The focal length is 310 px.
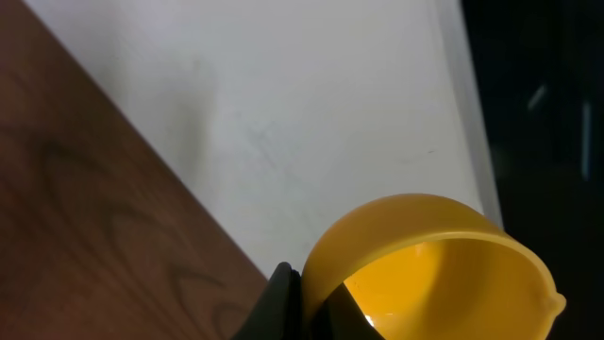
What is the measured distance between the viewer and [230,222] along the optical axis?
0.461m

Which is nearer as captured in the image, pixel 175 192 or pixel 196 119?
pixel 196 119

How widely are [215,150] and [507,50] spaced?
340 millimetres

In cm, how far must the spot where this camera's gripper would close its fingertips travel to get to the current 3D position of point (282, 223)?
34.8

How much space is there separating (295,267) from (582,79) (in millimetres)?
440

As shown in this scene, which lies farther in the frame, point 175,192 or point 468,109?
point 175,192

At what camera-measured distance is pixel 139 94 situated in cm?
34.9

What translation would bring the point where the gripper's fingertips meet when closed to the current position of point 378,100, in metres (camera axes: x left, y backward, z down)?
(-0.074, -0.209, -0.103)

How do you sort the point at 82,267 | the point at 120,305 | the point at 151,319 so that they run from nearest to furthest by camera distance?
the point at 82,267 < the point at 120,305 < the point at 151,319

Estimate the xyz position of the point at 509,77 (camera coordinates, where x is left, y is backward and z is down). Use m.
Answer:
(-0.220, -0.327, -0.100)

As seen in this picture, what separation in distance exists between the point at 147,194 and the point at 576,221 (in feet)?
1.927

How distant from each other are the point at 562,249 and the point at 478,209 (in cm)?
22.7

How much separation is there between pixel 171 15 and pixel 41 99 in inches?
5.90

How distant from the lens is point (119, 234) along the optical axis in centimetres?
33.1

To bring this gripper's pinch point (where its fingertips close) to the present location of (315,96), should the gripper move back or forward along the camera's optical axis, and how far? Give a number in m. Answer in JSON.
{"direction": "forward", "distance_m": 0.218}

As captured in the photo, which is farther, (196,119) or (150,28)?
(196,119)

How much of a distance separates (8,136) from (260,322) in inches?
12.94

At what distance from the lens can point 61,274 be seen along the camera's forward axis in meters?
0.276

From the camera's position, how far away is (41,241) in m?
0.268

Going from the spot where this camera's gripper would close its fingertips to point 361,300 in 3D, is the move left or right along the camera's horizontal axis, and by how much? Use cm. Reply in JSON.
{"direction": "right", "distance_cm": 2.3}

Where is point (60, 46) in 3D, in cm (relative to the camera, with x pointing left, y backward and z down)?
(25.8, -32.0, -13.1)

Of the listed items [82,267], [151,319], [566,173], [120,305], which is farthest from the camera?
[566,173]

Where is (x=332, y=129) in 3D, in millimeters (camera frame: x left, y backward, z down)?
(-30, -332, -44)

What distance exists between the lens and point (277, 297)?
69 millimetres

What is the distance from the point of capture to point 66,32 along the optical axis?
31.7cm

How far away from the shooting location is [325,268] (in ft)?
0.256

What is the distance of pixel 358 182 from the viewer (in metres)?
0.370
